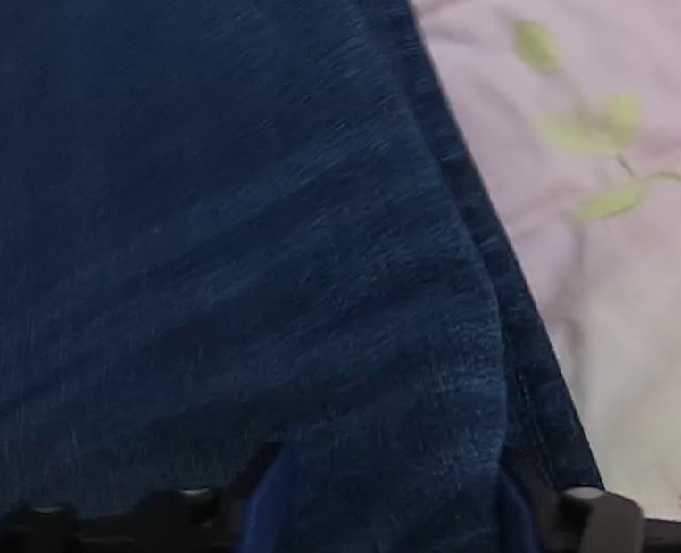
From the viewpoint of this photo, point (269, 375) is 16 cm away.
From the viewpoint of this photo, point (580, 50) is 19 cm away.
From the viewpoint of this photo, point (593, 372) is 16 cm away.
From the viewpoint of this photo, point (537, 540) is 9 cm away.
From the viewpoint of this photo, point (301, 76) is 19 cm away.
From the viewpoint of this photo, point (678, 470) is 14 cm away.
